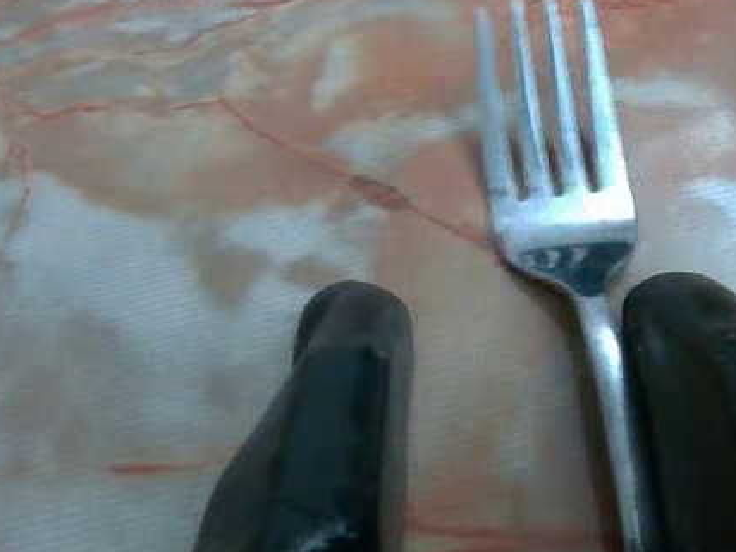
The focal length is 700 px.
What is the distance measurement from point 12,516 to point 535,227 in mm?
91

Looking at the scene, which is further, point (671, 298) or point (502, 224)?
point (502, 224)

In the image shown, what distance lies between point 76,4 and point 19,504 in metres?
0.139

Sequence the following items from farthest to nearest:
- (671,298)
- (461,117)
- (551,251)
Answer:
(461,117) > (551,251) > (671,298)

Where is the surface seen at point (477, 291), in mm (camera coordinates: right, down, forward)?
(18, 3, 112)

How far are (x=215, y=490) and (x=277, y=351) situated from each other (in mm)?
47

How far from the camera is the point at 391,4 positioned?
16.4 cm

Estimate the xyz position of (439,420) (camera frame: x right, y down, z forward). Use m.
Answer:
(0.011, 0.021, 0.101)

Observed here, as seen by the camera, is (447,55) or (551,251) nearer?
(551,251)

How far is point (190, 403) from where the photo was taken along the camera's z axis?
0.109 metres

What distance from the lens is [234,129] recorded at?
0.503 ft

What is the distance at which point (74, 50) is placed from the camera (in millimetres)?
183

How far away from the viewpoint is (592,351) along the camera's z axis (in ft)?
0.326

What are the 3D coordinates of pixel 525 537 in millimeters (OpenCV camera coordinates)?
(21, 34, 87)

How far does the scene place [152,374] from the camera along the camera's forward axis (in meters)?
0.113

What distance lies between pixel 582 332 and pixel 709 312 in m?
0.025

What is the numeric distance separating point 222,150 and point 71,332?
0.162 feet

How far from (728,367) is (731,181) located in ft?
0.192

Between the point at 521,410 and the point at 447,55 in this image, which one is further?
the point at 447,55

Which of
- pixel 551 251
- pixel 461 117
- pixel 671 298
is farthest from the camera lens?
pixel 461 117

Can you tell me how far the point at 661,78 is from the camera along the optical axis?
0.134 metres

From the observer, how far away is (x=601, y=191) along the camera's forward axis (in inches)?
4.27

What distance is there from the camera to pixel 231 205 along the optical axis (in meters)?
0.140
